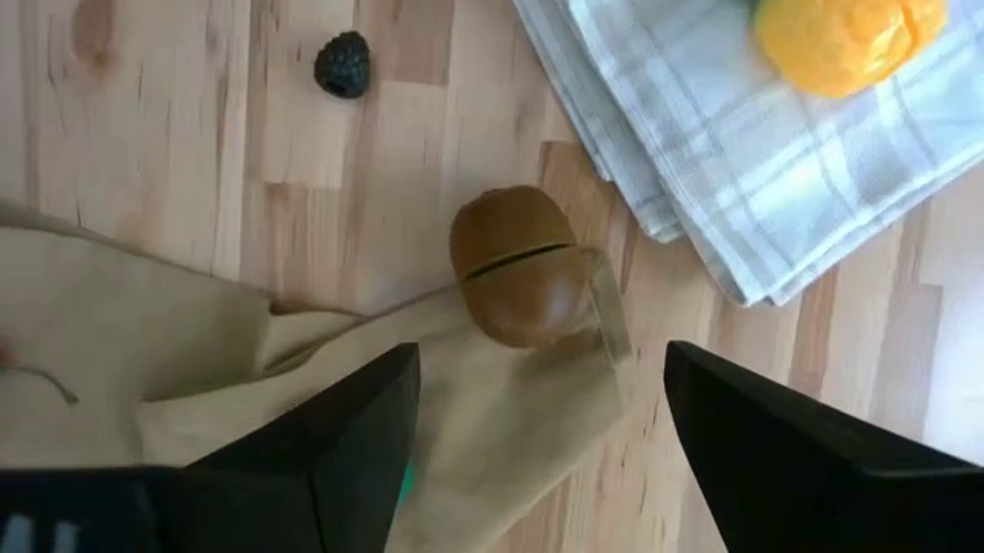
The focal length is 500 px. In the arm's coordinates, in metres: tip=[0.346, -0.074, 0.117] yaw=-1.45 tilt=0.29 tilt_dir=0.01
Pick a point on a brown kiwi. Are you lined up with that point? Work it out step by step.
Brown kiwi: at (520, 284)
Spot straight below the gripper: (524, 311)
Gap right in the picture ~ -0.002 m
Gap up in the picture ~ 0.010 m
Picture right, in the arm's axes = (cos(yaw), sin(yaw)) = (cos(-1.45), sin(-1.45)) = (0.121, -0.993)
Picture up, in the arm's axes = (-sin(yaw), cos(yaw)) = (0.993, 0.121)
Move = gap right * picture right + gap up * picture up = -0.002 * (0.121, -0.993) + 0.010 * (0.993, 0.121) = (0.010, 0.003) m
New position = tip + move = (0.346, -0.074) + (0.010, 0.003) = (0.356, -0.071) m
Length of the move = sqrt(0.010**2 + 0.003**2) = 0.010 m
Lined up (within 0.02 m)? 0.010 < 0.02, so yes
